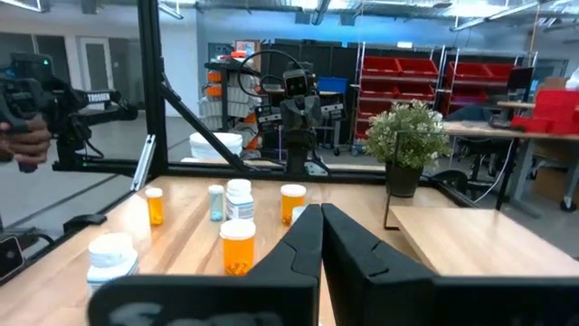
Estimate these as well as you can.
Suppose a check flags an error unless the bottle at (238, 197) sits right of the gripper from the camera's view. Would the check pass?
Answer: no
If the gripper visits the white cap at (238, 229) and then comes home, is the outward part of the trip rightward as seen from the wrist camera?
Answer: no
